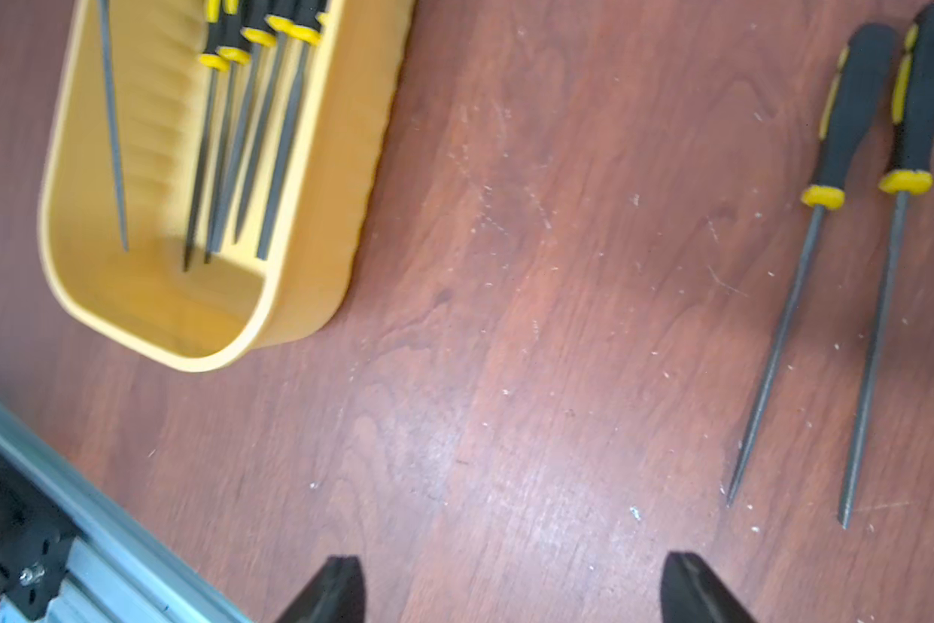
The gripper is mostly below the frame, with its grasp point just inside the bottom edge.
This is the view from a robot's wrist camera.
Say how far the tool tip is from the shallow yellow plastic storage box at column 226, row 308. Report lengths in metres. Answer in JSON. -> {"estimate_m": 0.261}
